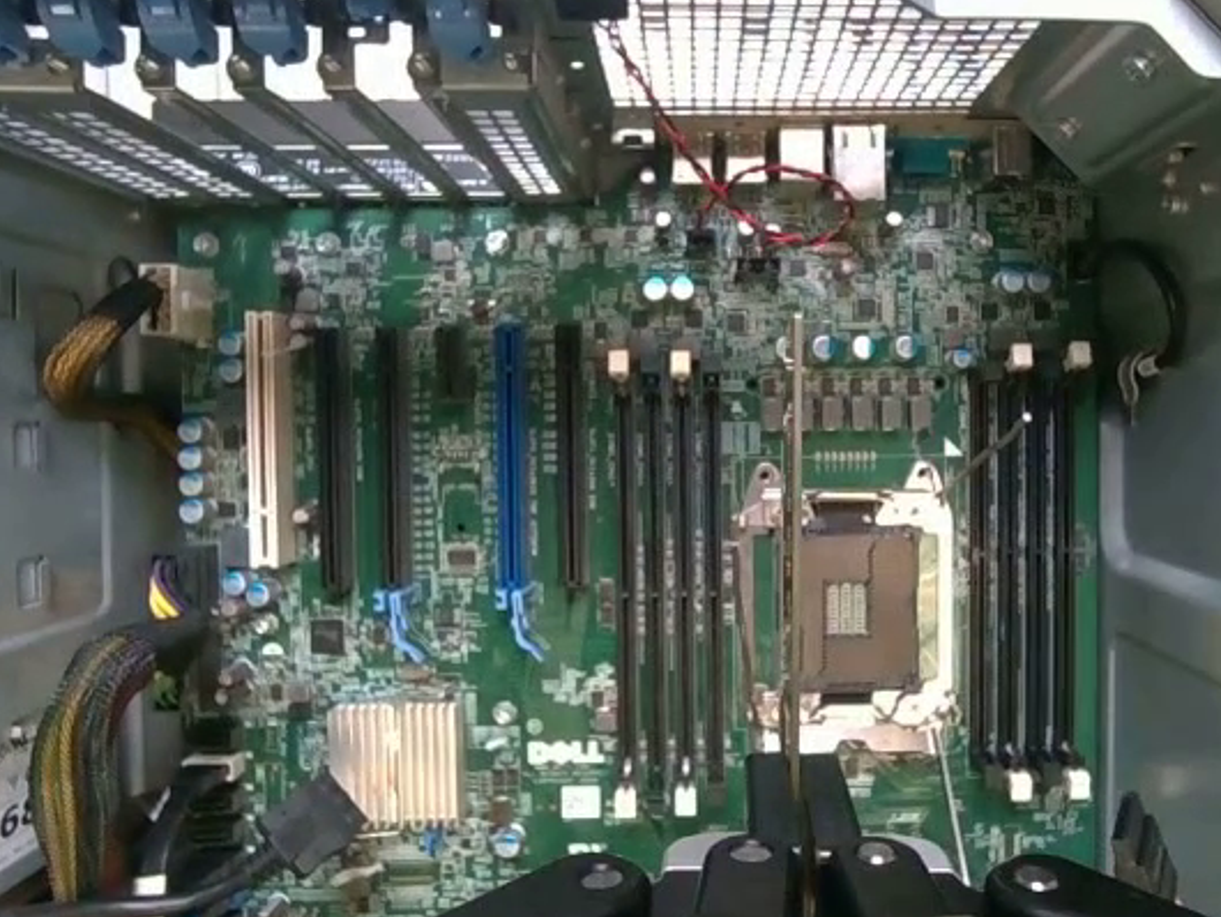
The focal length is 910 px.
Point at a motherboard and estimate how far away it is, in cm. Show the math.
Position in the image: (484, 464)
Edges: (222, 599), (1095, 502)
Apparent size = √((1095 - 222)² + (599 - 502)²) = 878 px
Physical size ≈ 30.8 cm
Depth = focal length × physical size / apparent size = 910 × 30.8 / 878 = 31.9 cm
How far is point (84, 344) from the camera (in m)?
0.247
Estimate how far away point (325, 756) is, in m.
0.319
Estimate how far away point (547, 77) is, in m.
0.224
